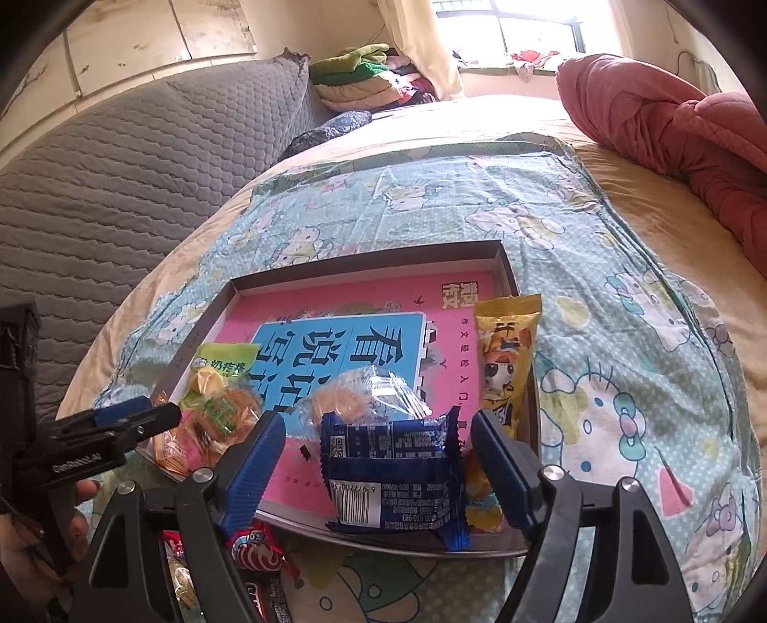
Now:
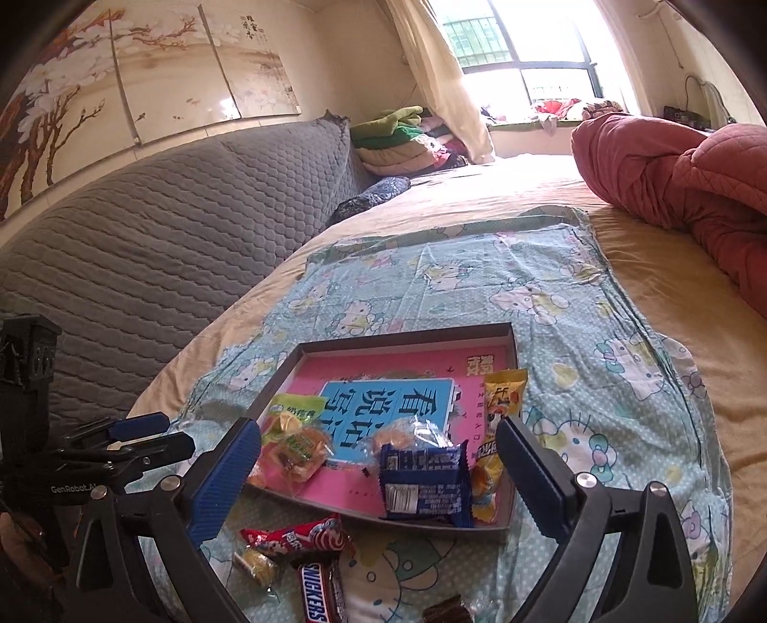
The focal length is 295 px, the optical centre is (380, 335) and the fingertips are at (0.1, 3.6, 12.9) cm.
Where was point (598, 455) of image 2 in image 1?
[626, 422]
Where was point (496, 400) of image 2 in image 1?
[497, 342]
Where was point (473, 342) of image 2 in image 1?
[448, 266]
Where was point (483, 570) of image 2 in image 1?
[484, 597]
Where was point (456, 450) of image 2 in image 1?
[439, 425]
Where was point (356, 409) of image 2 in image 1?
[294, 359]
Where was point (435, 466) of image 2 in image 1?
[406, 453]
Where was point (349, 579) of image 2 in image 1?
[297, 605]
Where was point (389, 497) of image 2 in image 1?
[337, 500]
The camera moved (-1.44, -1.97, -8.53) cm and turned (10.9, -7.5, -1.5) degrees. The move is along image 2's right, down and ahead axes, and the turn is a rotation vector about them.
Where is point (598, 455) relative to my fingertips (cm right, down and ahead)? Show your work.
In image 1: (626, 422)
Lens distortion: too large to triangulate
Depth ≈ 18.1 cm
Right of the camera ≈ 18.3 cm
Down from the camera ≈ 10.0 cm
Offset = (right, down, depth) - fingertips = (18.3, 10.0, 18.1) - (0.1, 3.6, 12.9) = (18.2, 6.4, 5.2) cm
Between the fingers? no
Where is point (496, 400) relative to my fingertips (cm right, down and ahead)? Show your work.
In image 1: (497, 342)
Lens distortion: too large to triangulate
Depth ≈ 21.0 cm
Right of the camera ≈ 8.9 cm
Down from the camera ≈ 4.9 cm
Offset = (right, down, depth) - fingertips = (8.9, 4.9, 21.0) - (0.1, 3.6, 12.9) = (8.8, 1.3, 8.1) cm
Between the fingers? no
